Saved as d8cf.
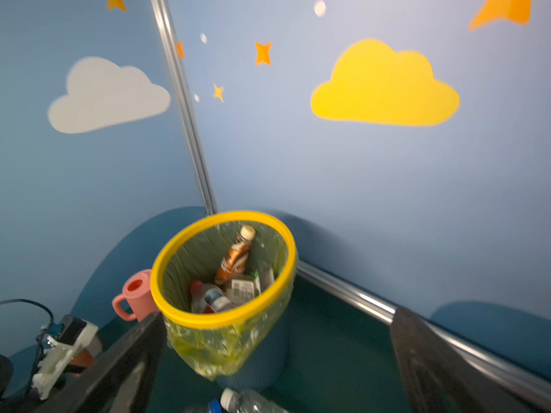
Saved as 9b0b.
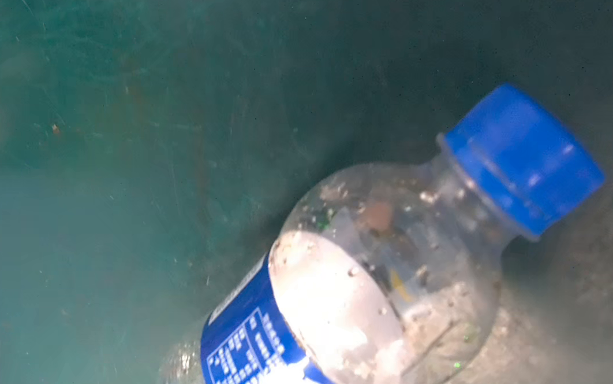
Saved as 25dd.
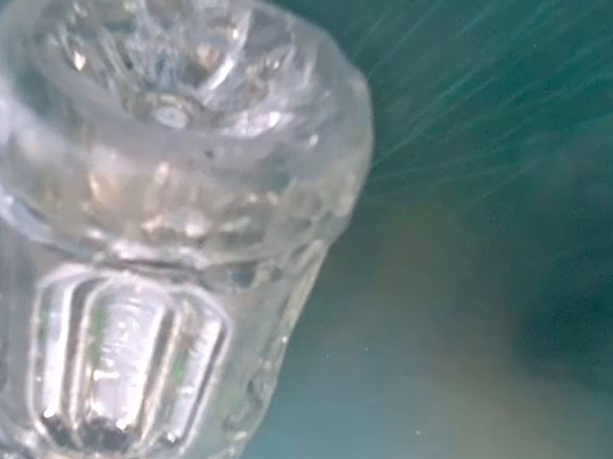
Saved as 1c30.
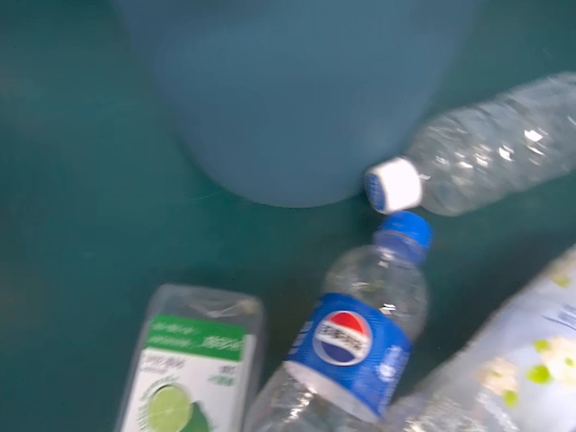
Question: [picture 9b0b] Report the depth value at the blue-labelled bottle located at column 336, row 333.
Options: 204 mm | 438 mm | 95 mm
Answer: 95 mm

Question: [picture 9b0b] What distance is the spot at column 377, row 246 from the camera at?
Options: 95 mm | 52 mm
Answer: 95 mm

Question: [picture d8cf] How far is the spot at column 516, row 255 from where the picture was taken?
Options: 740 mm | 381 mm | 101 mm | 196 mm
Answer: 381 mm

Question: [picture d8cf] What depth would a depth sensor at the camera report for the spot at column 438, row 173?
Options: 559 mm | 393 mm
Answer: 393 mm

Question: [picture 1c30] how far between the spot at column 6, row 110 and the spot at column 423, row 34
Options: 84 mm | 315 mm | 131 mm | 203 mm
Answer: 315 mm

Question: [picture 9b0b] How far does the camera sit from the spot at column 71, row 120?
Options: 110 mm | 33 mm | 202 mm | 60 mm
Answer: 202 mm

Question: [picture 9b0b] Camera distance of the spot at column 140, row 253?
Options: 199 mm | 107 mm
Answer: 199 mm

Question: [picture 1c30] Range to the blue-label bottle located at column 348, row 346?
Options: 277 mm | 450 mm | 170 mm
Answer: 170 mm

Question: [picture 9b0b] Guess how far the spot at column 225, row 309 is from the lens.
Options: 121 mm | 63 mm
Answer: 121 mm

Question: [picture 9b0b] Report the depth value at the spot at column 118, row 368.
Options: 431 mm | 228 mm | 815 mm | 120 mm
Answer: 228 mm

